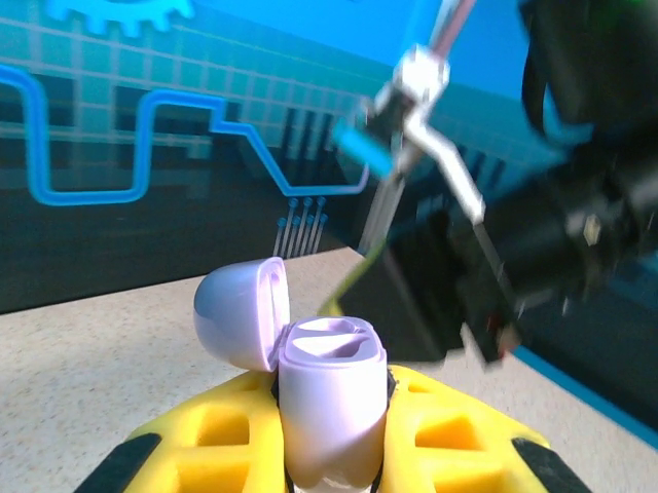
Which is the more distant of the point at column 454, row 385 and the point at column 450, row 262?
the point at column 454, row 385
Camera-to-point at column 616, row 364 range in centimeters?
65.9 cm
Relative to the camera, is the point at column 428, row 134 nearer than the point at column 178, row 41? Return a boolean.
true
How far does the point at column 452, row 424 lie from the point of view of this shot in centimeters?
6.8 cm
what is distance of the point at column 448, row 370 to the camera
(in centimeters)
62.7 cm
